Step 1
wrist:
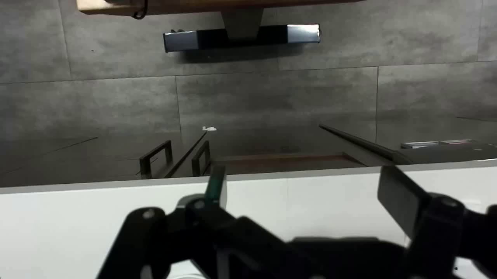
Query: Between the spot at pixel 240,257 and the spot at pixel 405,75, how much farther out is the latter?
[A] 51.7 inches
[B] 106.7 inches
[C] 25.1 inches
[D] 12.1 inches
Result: A
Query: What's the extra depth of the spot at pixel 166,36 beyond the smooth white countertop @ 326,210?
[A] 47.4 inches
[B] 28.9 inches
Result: B
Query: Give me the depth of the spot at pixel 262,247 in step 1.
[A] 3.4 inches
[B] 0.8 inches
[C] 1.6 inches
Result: A
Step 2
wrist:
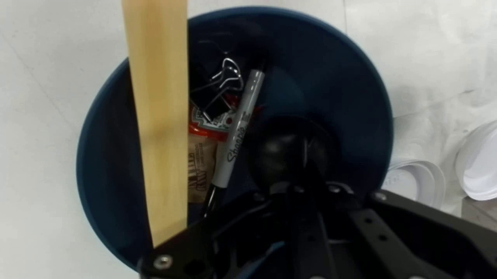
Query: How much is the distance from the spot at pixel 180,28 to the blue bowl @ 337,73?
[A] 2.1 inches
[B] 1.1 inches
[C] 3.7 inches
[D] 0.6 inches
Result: C
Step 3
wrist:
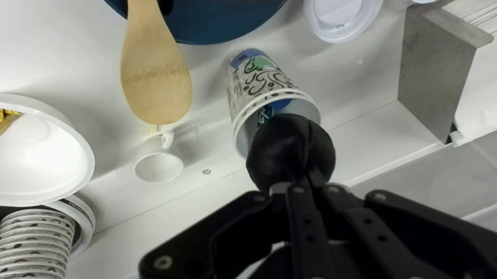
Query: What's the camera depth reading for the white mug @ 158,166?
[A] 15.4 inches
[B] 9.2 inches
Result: A
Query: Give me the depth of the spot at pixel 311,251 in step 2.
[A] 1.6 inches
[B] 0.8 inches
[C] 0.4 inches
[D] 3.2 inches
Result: D
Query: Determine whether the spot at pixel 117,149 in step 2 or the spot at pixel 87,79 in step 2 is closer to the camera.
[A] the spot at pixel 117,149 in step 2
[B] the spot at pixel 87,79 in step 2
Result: A
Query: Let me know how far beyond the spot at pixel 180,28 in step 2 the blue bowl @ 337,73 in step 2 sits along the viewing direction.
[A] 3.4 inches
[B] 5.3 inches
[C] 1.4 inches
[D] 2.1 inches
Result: D
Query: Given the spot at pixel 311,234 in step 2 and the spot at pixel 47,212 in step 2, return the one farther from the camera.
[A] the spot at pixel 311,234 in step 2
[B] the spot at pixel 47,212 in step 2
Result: B
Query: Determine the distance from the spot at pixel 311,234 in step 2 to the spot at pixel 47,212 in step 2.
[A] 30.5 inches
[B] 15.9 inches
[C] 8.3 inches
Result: C
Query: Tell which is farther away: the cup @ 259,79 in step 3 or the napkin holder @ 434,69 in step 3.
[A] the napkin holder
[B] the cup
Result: A
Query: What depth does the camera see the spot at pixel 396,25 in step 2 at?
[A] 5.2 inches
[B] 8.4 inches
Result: B
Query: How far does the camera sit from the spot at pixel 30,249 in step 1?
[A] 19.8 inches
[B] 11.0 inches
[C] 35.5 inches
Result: A
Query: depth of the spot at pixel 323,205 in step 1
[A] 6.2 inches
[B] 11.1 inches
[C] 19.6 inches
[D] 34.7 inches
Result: C
